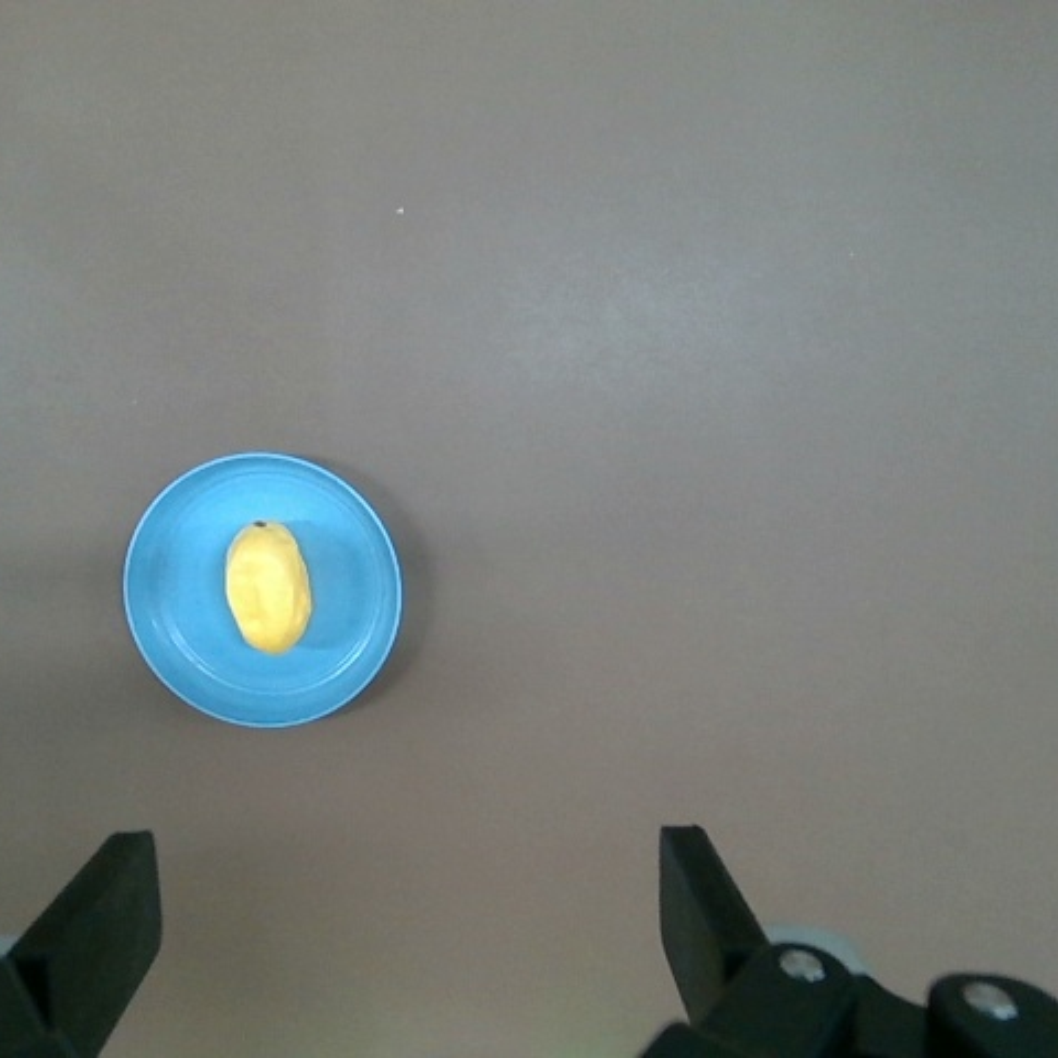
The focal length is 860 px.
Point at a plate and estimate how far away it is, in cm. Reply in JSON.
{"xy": [192, 649], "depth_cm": 62.1}
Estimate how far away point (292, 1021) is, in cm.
67.1
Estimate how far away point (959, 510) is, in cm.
60.5
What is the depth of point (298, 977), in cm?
66.6
